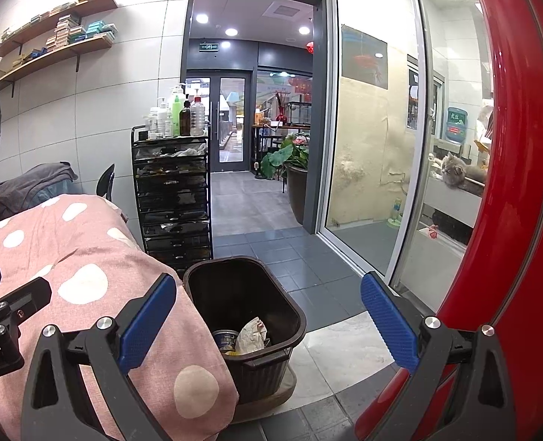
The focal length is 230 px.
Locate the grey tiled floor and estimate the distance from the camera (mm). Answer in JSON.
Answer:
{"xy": [269, 246], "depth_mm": 1693}

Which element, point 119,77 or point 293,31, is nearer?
point 119,77

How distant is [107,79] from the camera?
929 mm

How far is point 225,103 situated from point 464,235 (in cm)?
430.4

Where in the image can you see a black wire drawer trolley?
(173, 201)

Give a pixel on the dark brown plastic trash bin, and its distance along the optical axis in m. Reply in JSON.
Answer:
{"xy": [294, 313], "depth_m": 0.437}

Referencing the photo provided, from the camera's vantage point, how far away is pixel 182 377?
18.6 centimetres

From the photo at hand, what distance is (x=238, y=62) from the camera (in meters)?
3.61

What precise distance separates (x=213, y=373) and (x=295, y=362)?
73.5cm

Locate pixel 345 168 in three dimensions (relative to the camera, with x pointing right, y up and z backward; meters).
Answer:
(0.571, 0.399, -1.683)

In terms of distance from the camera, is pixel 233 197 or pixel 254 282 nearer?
pixel 254 282

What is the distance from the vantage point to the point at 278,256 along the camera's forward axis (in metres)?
1.56

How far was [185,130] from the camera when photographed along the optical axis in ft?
3.01

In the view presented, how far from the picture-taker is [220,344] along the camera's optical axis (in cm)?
58.4

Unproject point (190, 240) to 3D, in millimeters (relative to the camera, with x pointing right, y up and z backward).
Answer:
(-388, -99, -1051)

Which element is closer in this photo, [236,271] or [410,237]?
[236,271]

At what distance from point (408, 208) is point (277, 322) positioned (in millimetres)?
846

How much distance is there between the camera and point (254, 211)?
260.2 cm

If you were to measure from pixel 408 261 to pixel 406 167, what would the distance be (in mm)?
1303

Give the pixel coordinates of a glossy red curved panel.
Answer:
[511, 194]

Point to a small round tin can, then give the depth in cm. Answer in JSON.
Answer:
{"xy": [224, 340], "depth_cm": 59.5}

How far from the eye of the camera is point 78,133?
3.247 ft

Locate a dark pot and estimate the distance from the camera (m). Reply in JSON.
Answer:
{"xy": [290, 168], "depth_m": 2.141}
